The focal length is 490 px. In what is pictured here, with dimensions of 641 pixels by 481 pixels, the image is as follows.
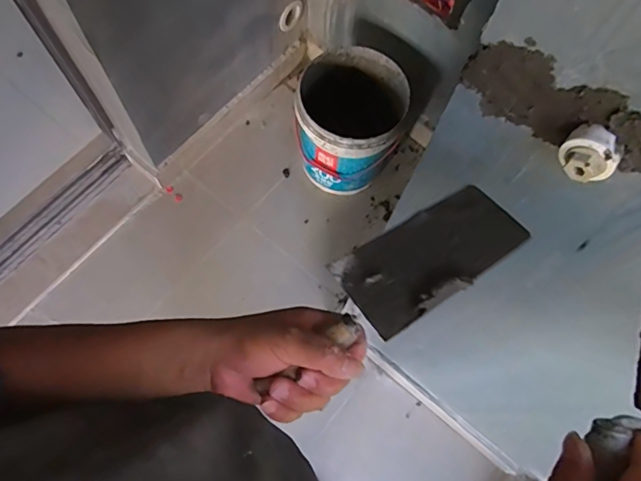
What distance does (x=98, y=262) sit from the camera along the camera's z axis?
155.3 cm

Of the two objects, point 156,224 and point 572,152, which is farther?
point 156,224

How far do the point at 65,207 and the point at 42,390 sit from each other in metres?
1.381

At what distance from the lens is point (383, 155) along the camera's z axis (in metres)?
1.420

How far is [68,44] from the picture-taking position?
1.086m

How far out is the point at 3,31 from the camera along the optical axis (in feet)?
5.886

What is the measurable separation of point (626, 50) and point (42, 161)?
1.731 meters

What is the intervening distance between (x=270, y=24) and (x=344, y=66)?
0.263 metres

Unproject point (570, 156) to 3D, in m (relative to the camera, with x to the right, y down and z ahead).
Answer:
(0.176, -0.059, 0.345)

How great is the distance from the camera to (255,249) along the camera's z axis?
1622mm

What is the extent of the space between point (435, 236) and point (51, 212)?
1506mm

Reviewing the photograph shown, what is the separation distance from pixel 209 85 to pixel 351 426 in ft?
3.485

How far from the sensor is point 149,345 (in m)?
0.393

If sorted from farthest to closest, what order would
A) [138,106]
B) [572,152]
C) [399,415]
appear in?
1. [399,415]
2. [138,106]
3. [572,152]

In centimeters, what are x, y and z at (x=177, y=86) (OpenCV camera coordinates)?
(-38.8, -41.9, 133.6)

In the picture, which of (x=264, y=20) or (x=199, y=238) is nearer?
(x=264, y=20)

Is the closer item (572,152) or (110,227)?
(572,152)

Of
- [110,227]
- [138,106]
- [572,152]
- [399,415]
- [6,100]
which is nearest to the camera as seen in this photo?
[572,152]

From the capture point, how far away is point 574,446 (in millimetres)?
293

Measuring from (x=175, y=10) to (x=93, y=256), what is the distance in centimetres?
79.7

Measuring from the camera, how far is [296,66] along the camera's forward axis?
1.783 metres

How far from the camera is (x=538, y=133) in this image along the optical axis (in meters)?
0.382

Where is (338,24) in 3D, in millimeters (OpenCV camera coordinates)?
(56, -691, 1568)
